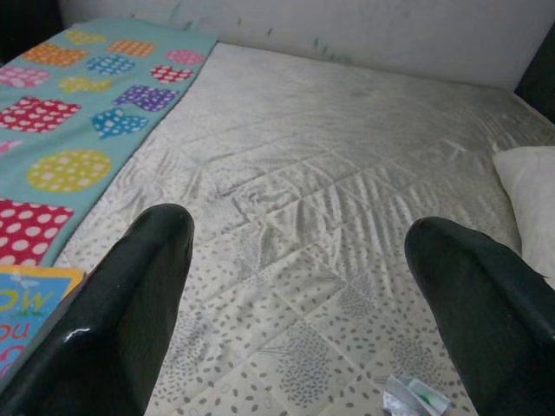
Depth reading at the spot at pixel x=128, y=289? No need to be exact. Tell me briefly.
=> About 6 cm.
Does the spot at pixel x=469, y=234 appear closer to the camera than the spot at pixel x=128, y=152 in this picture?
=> Yes
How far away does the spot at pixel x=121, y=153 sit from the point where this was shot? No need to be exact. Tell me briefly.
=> About 74 cm from the camera.
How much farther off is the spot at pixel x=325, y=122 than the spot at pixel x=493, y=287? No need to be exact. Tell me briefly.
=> By about 94 cm.
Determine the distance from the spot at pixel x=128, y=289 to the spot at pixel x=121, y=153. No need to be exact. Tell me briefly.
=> Just about 75 cm.
